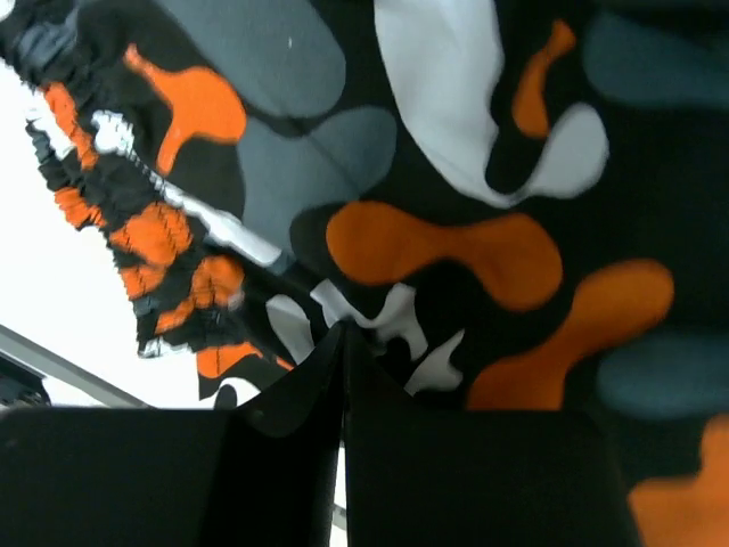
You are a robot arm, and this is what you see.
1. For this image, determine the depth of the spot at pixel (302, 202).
around 12.8 cm
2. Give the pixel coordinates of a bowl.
This image doesn't seem to have a bowl in it.
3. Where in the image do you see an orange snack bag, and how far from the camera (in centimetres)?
I don't see the orange snack bag anywhere in the frame.
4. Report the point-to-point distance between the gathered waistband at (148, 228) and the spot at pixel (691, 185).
around 15.5 cm
